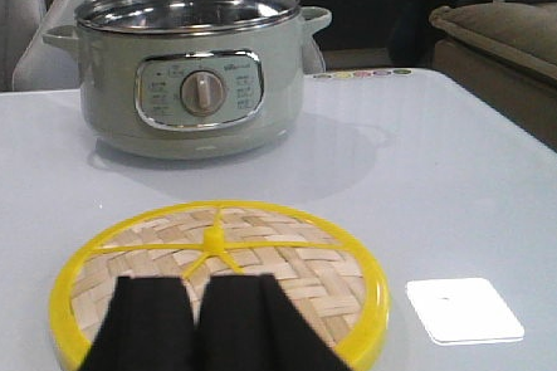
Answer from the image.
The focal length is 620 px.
[request] Cropping away the upper part of the picture bit by bit, which of the central knob or the woven bamboo lid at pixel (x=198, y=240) is the last to remain?
a: the woven bamboo lid b: the central knob
[reply] a: the woven bamboo lid
[request] Which of the woven bamboo lid or the central knob leaves more empty space between itself and the top of the image?
a: the woven bamboo lid b: the central knob
[reply] a: the woven bamboo lid
